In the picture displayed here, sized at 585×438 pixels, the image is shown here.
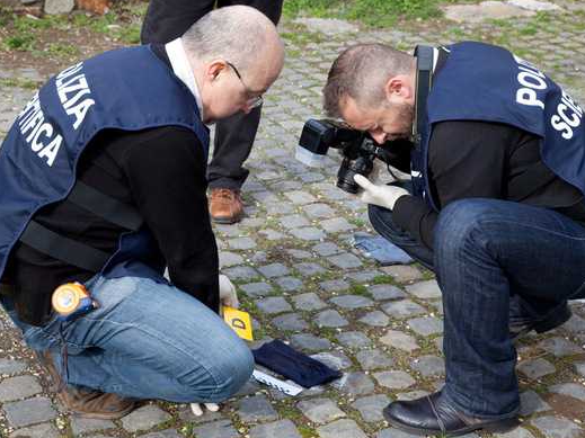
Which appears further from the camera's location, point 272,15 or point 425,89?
point 272,15

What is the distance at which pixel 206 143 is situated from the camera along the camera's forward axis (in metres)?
3.00

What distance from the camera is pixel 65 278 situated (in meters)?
3.04

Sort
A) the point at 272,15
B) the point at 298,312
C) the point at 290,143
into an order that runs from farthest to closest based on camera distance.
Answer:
the point at 290,143, the point at 272,15, the point at 298,312

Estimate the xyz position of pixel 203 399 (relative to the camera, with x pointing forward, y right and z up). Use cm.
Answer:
(314, -27, -55)

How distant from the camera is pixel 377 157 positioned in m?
3.80

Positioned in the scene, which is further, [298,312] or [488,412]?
[298,312]

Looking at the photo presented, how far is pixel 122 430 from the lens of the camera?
320 centimetres

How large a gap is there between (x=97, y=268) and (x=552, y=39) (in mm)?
5816

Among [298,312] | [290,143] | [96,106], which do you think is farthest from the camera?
[290,143]

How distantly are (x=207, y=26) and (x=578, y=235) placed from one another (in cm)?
130

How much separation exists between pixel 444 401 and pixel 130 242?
1107 mm

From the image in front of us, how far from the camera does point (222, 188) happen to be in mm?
4815

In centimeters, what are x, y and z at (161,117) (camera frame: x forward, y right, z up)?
(284, -36, 28)

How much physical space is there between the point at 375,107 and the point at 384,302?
1.16m

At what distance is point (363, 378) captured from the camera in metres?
3.55

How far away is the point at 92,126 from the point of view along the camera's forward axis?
9.30 feet

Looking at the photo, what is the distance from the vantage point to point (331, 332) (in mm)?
3859

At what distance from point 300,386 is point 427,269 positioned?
0.98 meters

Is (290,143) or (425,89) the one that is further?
(290,143)

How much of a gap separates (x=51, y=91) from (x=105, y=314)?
2.24 ft

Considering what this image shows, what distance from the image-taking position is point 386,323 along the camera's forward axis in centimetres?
394

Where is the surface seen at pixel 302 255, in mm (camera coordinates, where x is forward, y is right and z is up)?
(4507, 45, -159)
